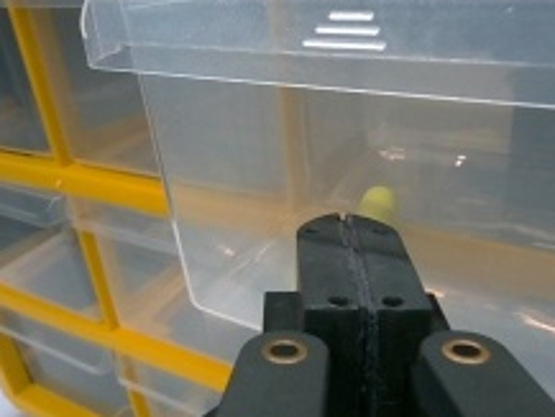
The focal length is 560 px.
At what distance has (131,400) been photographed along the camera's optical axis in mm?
318

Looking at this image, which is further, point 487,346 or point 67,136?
point 67,136

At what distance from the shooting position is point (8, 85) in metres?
0.256

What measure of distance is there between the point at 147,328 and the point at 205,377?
0.042 meters

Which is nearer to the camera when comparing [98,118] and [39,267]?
[98,118]

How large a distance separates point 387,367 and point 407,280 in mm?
15

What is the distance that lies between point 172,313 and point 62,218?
68mm

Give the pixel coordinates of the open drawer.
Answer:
[469, 85]

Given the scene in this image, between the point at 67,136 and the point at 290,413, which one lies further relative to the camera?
the point at 67,136

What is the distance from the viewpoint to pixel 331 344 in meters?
0.084

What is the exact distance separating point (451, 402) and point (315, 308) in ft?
0.084

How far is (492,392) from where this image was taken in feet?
0.210

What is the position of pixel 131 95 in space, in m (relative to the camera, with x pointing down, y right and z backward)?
(-0.044, -0.057, -0.220)

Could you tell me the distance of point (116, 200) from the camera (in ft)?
0.791

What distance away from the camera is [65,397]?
15.09 inches

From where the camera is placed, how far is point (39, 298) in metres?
0.328

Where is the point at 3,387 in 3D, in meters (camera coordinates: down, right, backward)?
(0.127, -0.194, -0.393)

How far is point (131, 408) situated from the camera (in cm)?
33.2
